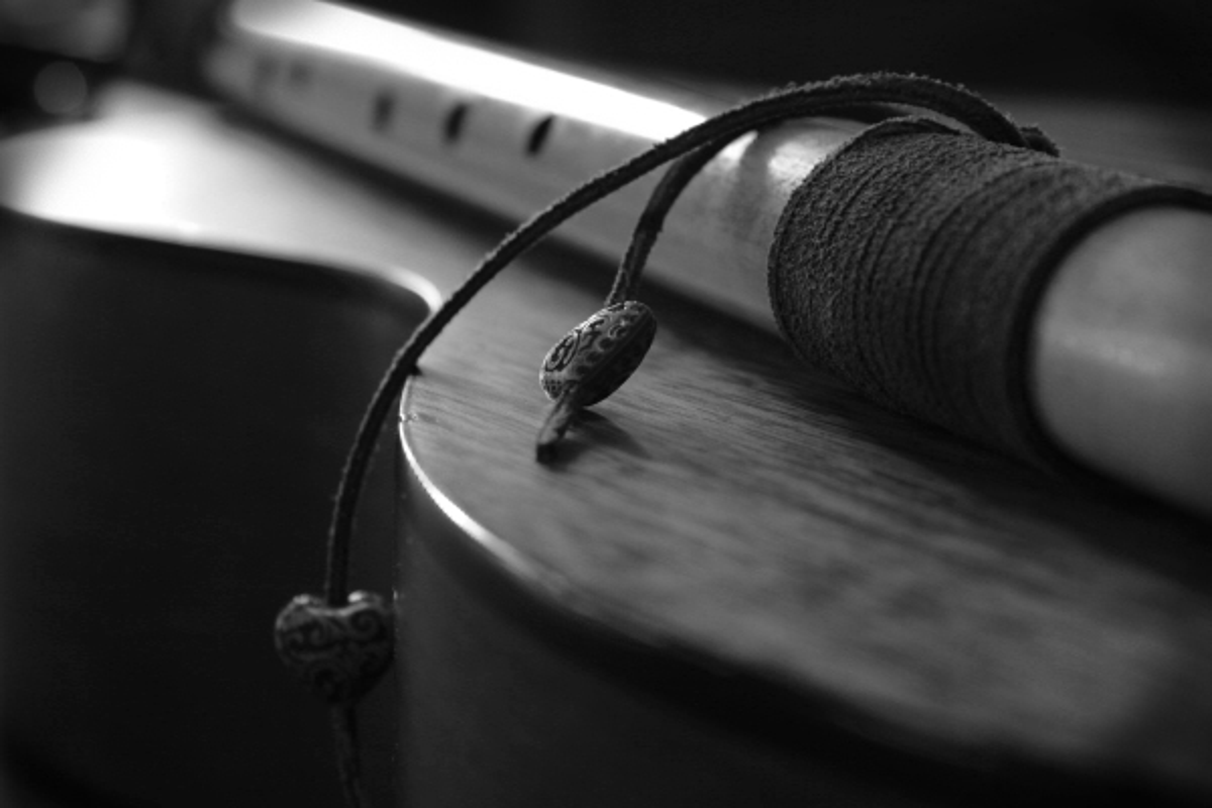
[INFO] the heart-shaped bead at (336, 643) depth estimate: 19 cm.
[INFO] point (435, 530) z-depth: 17 cm.
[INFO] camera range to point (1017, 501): 17 cm.
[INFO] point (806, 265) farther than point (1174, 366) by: 3 cm.
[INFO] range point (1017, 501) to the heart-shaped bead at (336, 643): 7 cm.
